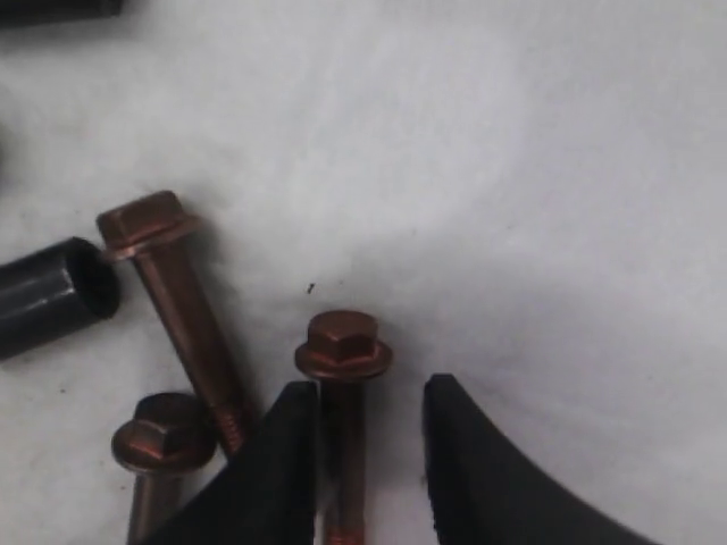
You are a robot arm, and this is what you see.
distance pixel 373,80 and the sleeve located at 51,295
[cm]

7.4 centimetres

What distance separates pixel 131,172 from pixel 519,159? [cm]

8.1 centimetres

What distance is the sleeve located at 51,295 from the camera at? [cm]

10.1 centimetres

